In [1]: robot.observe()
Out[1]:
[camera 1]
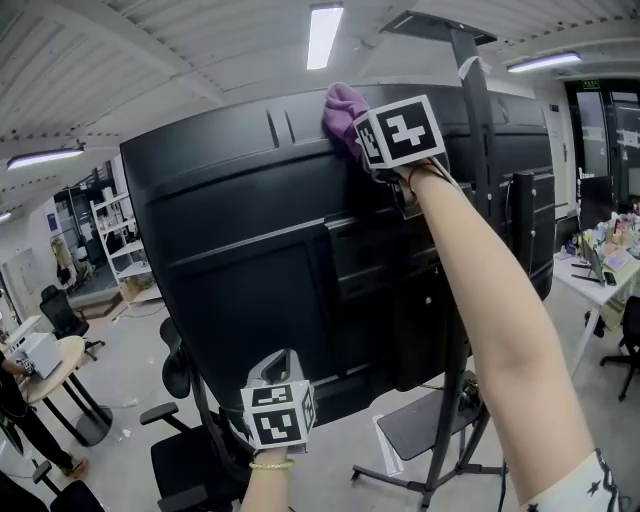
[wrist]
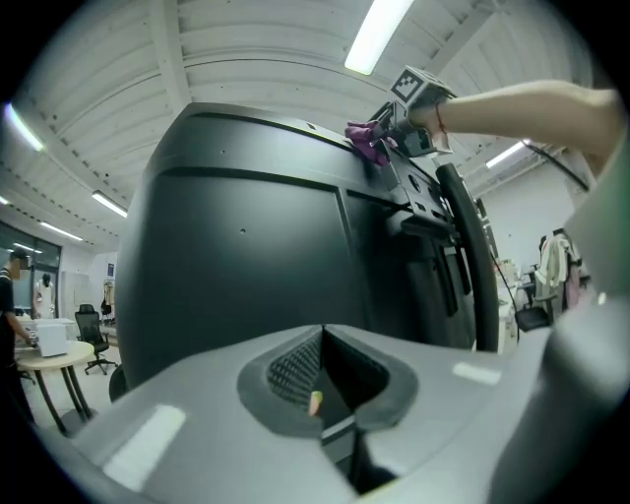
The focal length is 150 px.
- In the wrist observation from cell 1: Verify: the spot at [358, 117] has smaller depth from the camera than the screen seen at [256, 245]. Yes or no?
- No.
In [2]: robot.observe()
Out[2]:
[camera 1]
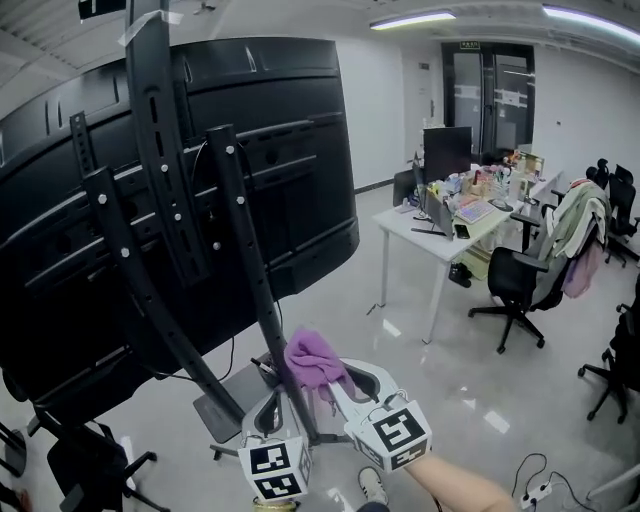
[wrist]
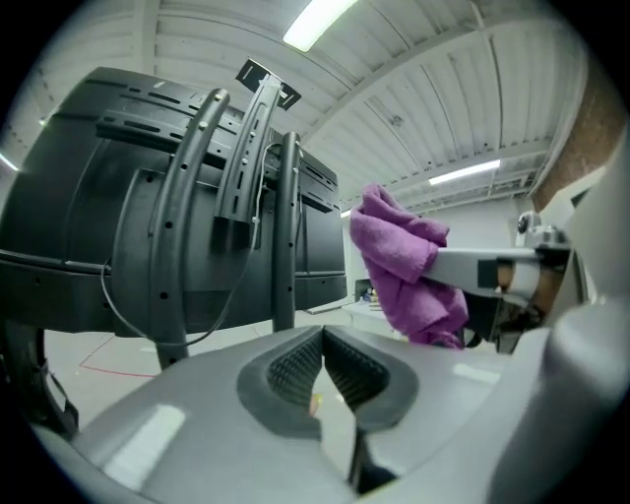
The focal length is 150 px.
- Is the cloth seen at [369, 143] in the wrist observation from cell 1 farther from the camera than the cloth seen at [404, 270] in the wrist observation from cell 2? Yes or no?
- Yes.
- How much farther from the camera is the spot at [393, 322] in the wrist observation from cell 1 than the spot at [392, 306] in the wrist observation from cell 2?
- 3.1 in.
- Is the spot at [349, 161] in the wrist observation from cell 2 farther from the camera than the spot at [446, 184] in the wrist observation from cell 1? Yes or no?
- Yes.
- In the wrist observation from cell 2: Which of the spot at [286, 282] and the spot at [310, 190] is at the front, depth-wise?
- The spot at [286, 282].
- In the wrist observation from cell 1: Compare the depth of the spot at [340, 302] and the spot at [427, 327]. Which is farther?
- The spot at [427, 327].
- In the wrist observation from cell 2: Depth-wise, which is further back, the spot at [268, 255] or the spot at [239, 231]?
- The spot at [268, 255].
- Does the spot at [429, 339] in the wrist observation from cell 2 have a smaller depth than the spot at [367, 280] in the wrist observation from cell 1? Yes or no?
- Yes.
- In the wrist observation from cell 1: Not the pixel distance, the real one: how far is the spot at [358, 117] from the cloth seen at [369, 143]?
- About 61.7 in.
